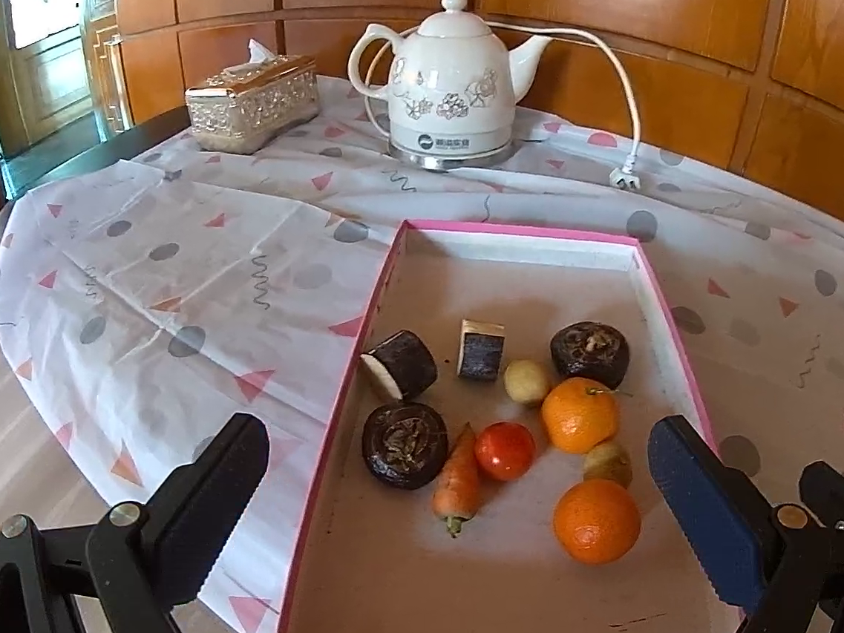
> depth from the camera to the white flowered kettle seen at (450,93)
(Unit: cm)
Roughly 44.6 centimeters.
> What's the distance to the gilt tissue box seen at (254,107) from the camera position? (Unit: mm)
Close to 520 millimeters.
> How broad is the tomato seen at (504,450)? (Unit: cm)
Roughly 2.9 centimeters.
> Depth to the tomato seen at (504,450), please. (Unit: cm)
The camera is 19.9 centimeters from the tomato seen at (504,450).
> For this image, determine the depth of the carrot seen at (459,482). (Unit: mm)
Maybe 189 millimeters.
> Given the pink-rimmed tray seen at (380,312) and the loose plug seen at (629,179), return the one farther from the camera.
The loose plug is more distant.
